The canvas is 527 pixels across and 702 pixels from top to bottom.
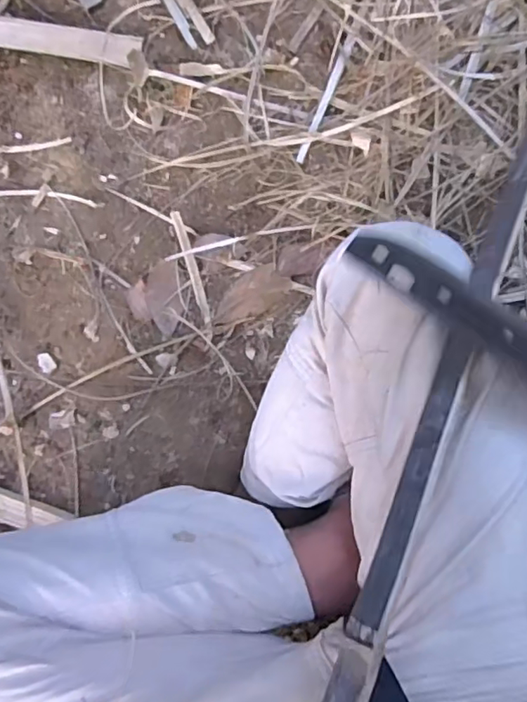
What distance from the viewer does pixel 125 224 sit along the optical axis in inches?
27.90

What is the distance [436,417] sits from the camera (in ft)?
1.255

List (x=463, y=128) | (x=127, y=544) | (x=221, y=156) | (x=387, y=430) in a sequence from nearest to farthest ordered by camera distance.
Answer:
(x=387, y=430) → (x=127, y=544) → (x=463, y=128) → (x=221, y=156)

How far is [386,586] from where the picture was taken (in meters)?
0.346

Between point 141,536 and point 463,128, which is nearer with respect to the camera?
point 141,536

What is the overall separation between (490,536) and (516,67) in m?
0.523

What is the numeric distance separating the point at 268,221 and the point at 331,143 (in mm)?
117

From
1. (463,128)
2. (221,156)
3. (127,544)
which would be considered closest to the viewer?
(127,544)

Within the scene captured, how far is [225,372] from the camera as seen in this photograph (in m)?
0.663

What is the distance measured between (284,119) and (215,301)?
0.777 feet

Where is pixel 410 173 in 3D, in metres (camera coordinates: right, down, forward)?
(0.172, -0.208, 0.635)

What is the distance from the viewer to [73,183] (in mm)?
720

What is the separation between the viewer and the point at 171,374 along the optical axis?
685 millimetres

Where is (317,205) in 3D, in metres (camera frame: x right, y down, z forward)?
(0.065, -0.175, 0.660)

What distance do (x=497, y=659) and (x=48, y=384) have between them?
56.9cm

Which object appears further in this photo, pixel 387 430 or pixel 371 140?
pixel 371 140

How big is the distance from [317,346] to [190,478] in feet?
0.886

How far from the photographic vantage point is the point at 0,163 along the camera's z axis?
743 millimetres

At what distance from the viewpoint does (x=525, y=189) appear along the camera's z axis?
446 millimetres

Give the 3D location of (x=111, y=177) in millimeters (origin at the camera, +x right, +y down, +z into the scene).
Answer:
(-192, -221, 710)

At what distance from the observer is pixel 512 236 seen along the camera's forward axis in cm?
42.9

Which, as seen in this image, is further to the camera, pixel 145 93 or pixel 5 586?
pixel 145 93

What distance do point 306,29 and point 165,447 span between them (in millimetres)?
540
